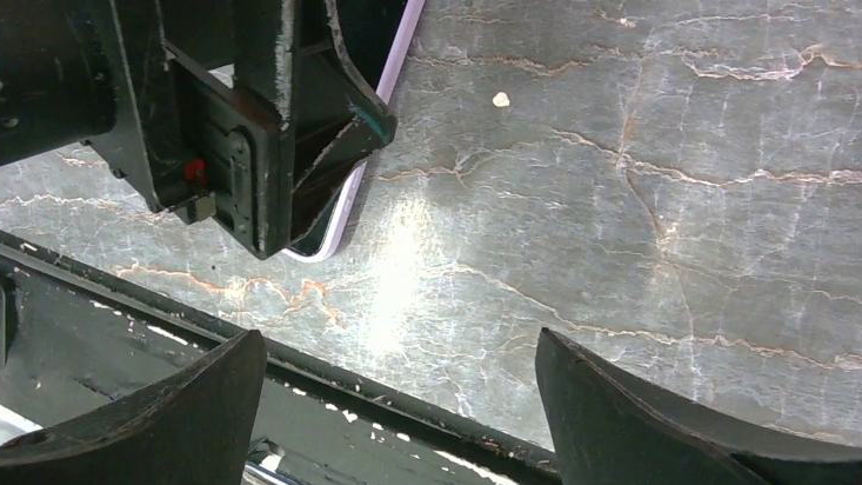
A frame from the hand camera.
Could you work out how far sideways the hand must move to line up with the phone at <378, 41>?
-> Left by 0.9 cm
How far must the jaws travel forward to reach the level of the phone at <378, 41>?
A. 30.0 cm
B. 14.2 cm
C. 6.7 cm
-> B.
